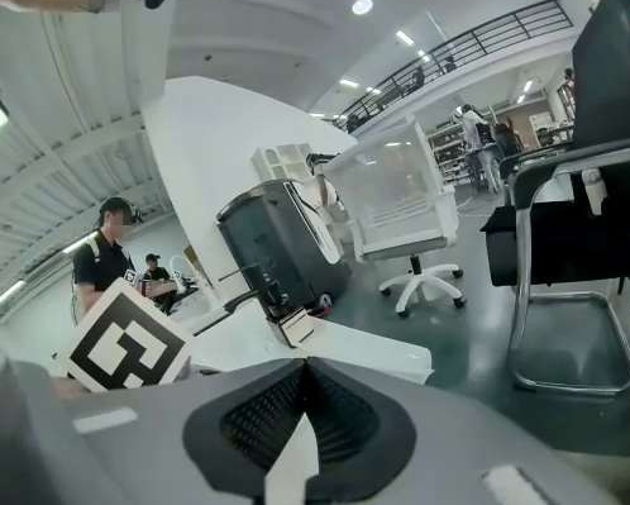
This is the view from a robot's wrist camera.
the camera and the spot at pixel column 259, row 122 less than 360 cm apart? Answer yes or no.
Yes.

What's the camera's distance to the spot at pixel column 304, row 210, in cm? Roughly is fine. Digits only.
145

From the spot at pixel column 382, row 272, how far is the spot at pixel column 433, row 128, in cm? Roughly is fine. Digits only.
495

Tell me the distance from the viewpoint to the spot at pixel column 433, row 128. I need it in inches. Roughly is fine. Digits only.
162

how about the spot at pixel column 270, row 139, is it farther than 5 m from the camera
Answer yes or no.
No.

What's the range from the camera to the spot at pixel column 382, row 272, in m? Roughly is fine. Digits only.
1.57

